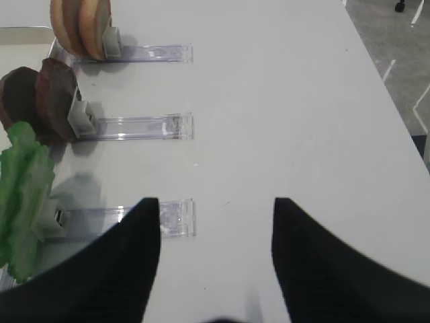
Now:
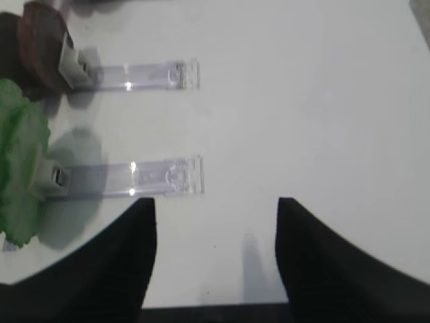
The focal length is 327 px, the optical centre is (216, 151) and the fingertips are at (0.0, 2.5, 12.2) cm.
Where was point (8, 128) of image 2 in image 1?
[23, 164]
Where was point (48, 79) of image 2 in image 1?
[57, 127]
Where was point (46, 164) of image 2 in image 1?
[50, 203]
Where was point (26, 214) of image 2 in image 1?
[27, 249]
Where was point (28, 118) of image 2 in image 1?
[39, 158]
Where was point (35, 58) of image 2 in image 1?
[49, 107]
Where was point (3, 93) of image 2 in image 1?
[22, 132]
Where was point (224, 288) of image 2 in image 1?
out of view
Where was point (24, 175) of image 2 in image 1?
[30, 212]
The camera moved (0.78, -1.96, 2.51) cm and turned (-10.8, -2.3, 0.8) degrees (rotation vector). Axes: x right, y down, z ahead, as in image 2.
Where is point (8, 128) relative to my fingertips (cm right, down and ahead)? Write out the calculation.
Match in image 1: (23, 164)
Lens distortion: small
With the camera's turn undone = (23, 164) rotated by (10.8, 2.3, -0.8) degrees = (38, 105)
Shift in x = 38 - 8 = 30 px
Pixels from centre = 38 - 216 = -178 px
Depth = (focal length * move right - pixels from centre * move ahead) / shift = (327 * 0.78 - (-178) * 2.51) / 30 = (255.06 - (-446.78)) / 30 = 701.84 / 30 = 23.4 cm
Right of the camera ≈ -14.7 cm
Down from the camera ≈ -1.6 cm
From the fingertips = (right, down, depth) - fingertips = (-14.7, -1.6, 23.4) - (0.0, 2.5, 12.2) = (-14.7, -4.1, 11.2) cm
If I closed now, would that point be between the fingertips? no
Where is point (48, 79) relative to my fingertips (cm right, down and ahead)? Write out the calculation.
Match in image 1: (57, 127)
Lens distortion: small
With the camera's turn undone = (57, 127) rotated by (10.8, 2.3, -0.8) degrees = (68, 67)
Shift in x = 68 - 48 = 20 px
Pixels from centre = 68 - 216 = -148 px
Depth = (focal length * move right - pixels from centre * move ahead) / shift = (327 * 0.78 - (-148) * 2.51) / 20 = (255.06 - (-371.48)) / 20 = 626.54 / 20 = 31.3 cm
Right of the camera = (x - centre x) * depth / focal length = (48 - 216) * 31.3 / 327 = -16.1 cm
Down from the camera = (y - centre y) * depth / focal length = (79 - 151) * 31.3 / 327 = -6.9 cm
From the fingertips = (right, down, depth) - fingertips = (-16.1, -6.9, 31.3) - (0.0, 2.5, 12.2) = (-16.1, -9.4, 19.1) cm
If I closed now, would that point be between the fingertips? no
